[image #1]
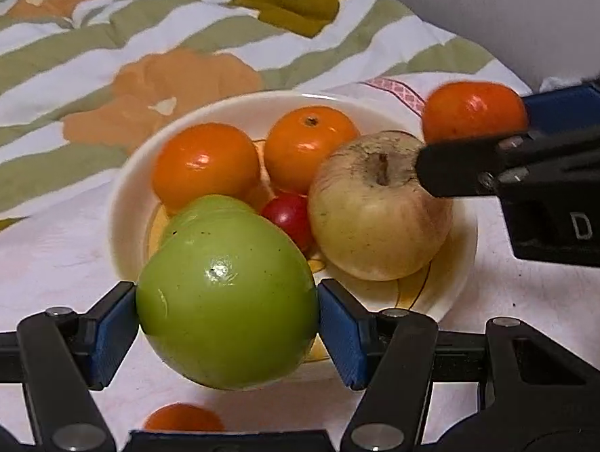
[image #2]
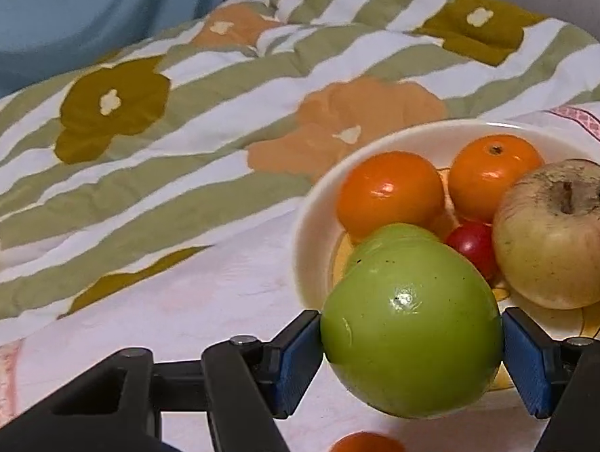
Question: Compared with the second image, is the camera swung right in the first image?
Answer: Yes

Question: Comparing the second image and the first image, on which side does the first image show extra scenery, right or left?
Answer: Right

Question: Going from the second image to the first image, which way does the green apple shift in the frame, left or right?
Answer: Left

